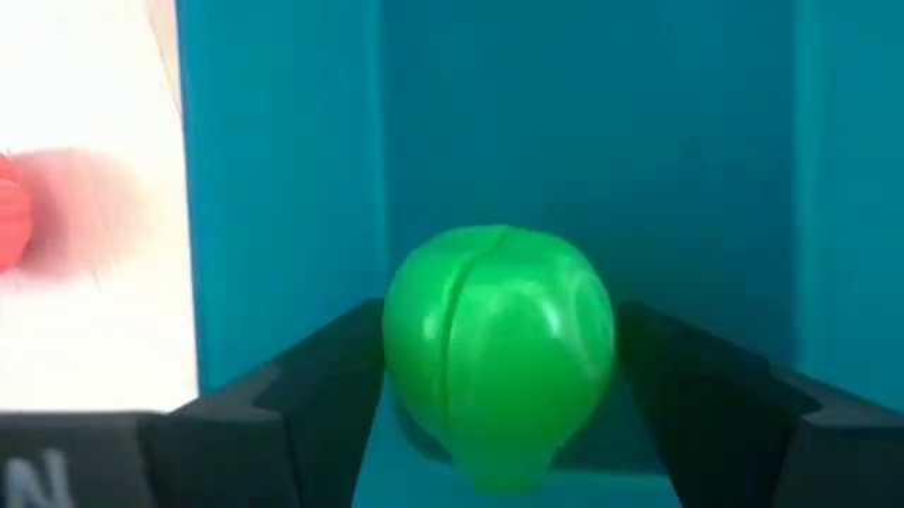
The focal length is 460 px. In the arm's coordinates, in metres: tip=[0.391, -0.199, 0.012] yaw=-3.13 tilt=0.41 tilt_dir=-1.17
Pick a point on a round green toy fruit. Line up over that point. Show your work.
Round green toy fruit: pixel (497, 352)
Spot straight below the gripper: (494, 328)
Gap right in the image: about 0.003 m
Gap up in the image: about 0.000 m
Image right, in the arm's axes = (cos(yaw), sin(yaw)) = (cos(-3.13), sin(-3.13)) = (-1.000, -0.012)
Image up, in the arm's axes = (-sin(yaw), cos(yaw)) = (0.012, -1.000)
Move = gap right * image right + gap up * image up = 0.003 * (-1.000, -0.012) + 0.000 * (0.012, -1.000) = (-0.003, 0.000) m
Target = tip + move = (0.391, -0.199) + (-0.003, 0.000) = (0.388, -0.199) m
Distance to move = sqrt((-0.003)^2 + 0.000^2) = 0.003 m
Lined up before the move (within 0.02 m)? 0.003 < 0.02, so yes
